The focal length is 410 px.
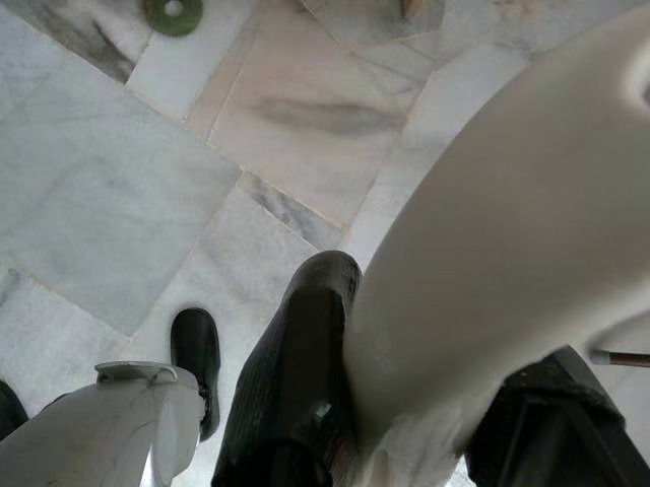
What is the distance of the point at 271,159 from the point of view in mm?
684

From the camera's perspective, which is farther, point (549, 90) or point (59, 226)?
point (59, 226)

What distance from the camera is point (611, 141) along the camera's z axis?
6.7 centimetres

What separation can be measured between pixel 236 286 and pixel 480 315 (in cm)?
62.0

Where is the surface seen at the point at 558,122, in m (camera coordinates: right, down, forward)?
(0.042, -0.020, 0.073)

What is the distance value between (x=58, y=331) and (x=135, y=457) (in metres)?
0.48

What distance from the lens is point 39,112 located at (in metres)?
0.64

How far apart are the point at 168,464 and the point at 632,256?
12.18 inches

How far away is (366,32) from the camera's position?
0.71 meters

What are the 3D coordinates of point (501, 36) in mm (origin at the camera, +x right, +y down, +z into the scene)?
(322, -368, 749)

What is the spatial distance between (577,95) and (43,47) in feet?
2.63

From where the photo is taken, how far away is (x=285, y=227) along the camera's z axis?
2.240ft

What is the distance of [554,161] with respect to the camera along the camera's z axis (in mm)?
72

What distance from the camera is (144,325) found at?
2.111 ft

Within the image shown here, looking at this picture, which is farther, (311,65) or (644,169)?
(311,65)

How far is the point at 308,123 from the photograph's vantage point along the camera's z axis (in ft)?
2.28
